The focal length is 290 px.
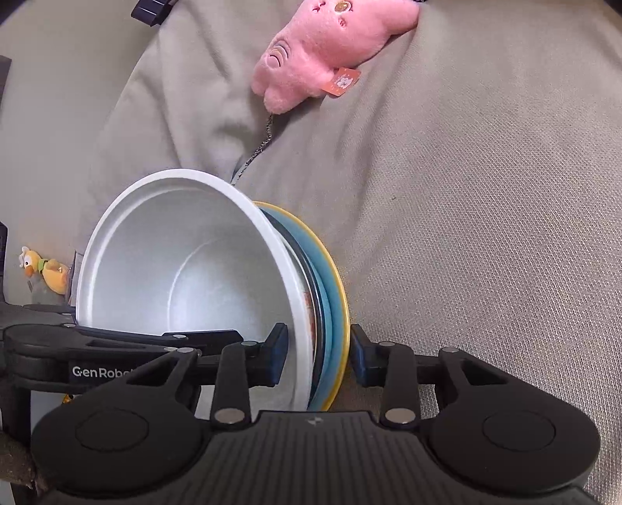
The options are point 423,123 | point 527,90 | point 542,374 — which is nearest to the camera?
point 542,374

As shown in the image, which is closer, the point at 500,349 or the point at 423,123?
the point at 500,349

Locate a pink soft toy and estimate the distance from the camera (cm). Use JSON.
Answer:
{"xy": [323, 51], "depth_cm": 27.3}

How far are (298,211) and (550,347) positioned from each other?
21.7 centimetres

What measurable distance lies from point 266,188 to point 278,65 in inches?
6.53

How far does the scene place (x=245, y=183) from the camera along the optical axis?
0.395 m

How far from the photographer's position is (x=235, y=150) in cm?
43.9

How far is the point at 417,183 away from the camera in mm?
164

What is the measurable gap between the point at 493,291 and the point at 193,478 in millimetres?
127

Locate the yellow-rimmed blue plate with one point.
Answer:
[334,295]

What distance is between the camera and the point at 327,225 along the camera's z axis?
0.215 metres

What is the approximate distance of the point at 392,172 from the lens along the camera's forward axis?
0.180m

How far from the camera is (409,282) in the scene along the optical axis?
0.147m

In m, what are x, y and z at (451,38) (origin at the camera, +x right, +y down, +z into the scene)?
(0.119, -0.198, 0.176)

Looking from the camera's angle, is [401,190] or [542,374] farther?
[401,190]

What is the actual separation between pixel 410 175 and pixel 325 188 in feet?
0.269

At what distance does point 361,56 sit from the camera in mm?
269

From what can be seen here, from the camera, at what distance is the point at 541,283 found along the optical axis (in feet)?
0.310

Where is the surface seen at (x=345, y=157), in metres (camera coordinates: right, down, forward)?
(0.024, -0.087, 0.228)

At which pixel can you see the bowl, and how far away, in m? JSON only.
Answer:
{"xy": [187, 272], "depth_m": 0.156}
